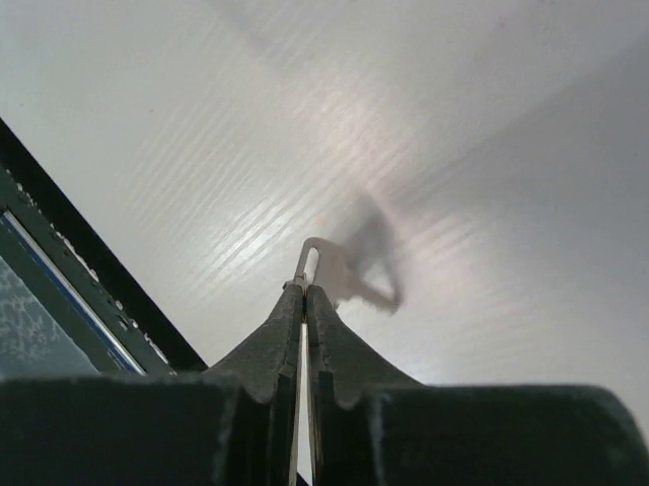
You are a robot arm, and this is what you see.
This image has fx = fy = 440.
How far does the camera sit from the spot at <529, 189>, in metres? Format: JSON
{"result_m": 0.140}

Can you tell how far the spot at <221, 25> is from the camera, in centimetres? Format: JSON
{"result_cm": 16.5}

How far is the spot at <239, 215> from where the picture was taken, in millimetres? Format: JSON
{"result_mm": 211}

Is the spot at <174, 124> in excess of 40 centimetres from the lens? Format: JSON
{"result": false}

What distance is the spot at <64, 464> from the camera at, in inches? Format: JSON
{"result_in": 1.1}

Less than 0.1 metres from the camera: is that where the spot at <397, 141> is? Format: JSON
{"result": false}

